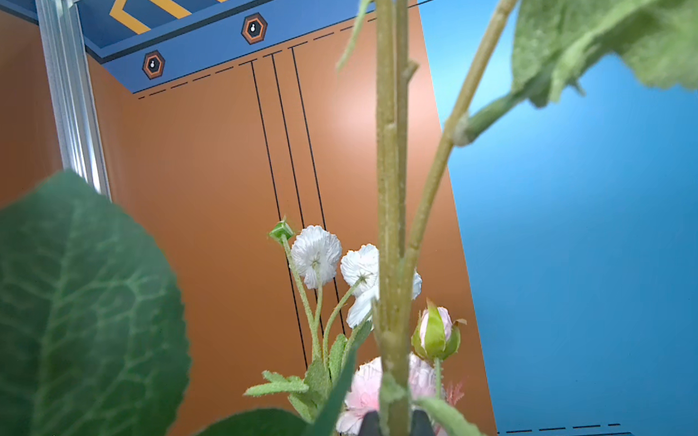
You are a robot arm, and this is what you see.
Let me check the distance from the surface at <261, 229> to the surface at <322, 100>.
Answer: 8.5 inches
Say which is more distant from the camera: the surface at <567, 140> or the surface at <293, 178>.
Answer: the surface at <293, 178>
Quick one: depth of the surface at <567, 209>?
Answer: 18.5 inches
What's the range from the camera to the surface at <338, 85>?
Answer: 22.7 inches
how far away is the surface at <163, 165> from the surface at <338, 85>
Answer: 13.3 inches
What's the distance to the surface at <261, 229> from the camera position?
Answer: 24.9 inches
